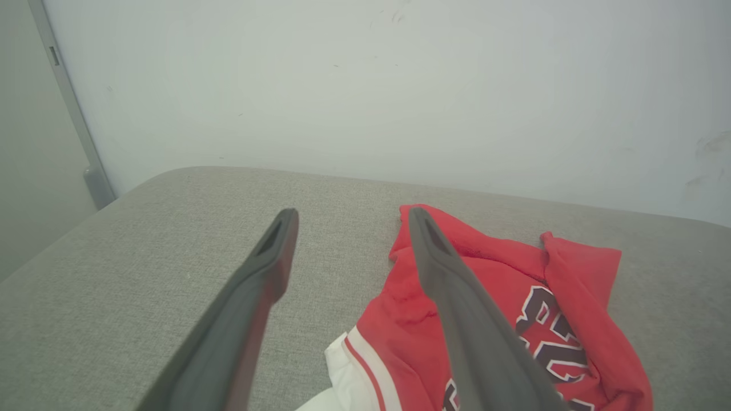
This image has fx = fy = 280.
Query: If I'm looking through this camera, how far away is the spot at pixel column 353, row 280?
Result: 27.9 centimeters
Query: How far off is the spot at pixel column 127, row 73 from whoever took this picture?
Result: 58.5 centimeters
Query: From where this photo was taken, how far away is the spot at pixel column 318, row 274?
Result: 28.3 centimeters
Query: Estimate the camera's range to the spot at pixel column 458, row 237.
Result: 29.9 centimeters
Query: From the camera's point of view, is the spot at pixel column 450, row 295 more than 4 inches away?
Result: no
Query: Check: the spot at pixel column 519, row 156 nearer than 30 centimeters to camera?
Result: no
